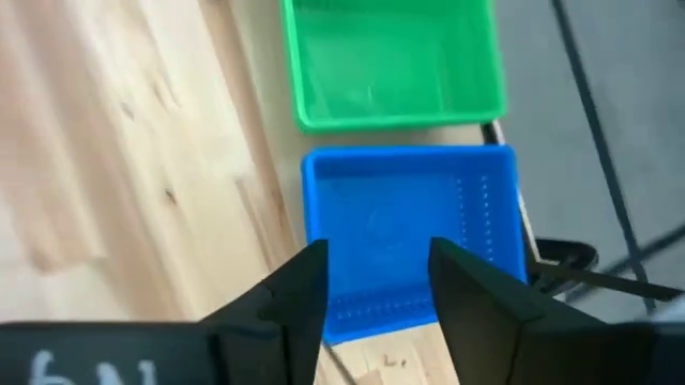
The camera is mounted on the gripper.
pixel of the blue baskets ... (407, 203)
